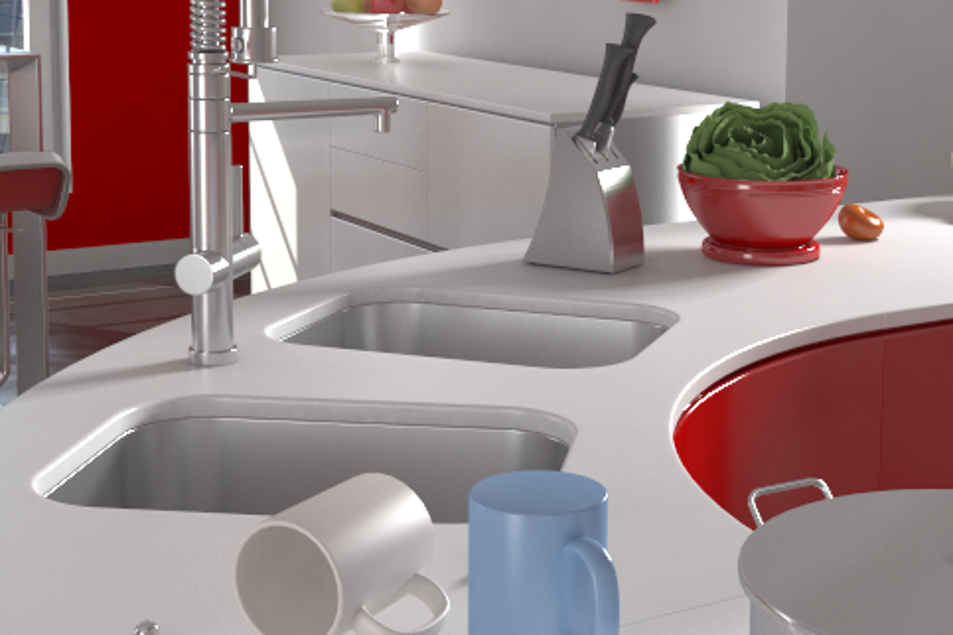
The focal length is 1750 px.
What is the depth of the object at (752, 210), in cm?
234.4
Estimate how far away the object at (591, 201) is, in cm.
226.2
